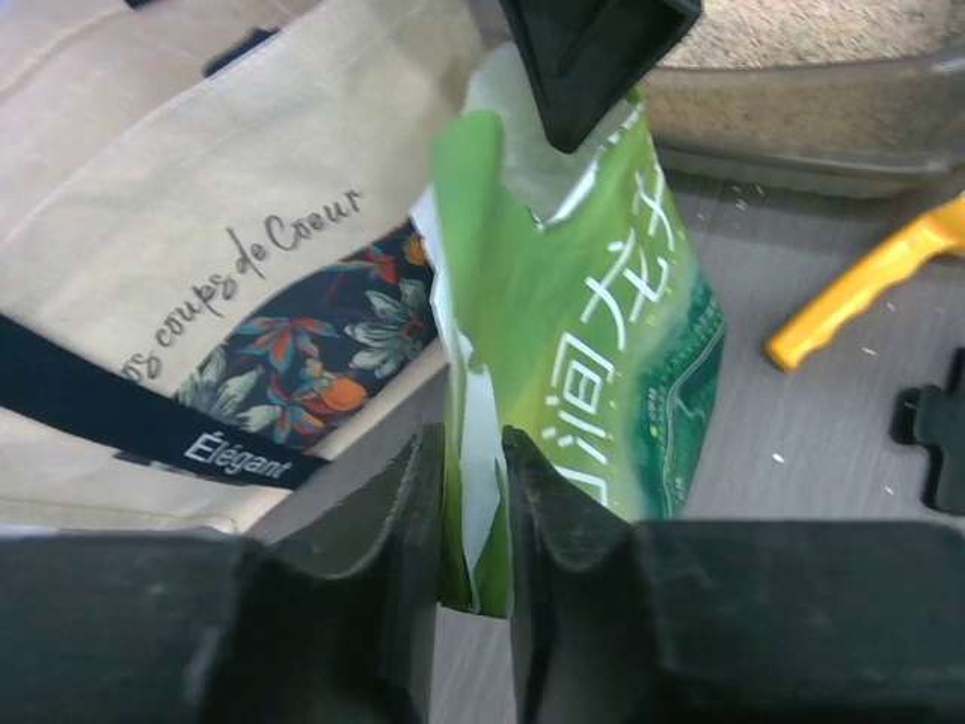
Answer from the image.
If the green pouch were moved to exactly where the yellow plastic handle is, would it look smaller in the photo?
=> yes
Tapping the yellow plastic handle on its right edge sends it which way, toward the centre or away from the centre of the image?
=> toward the centre
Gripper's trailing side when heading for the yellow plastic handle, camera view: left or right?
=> left
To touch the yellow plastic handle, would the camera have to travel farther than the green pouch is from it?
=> yes
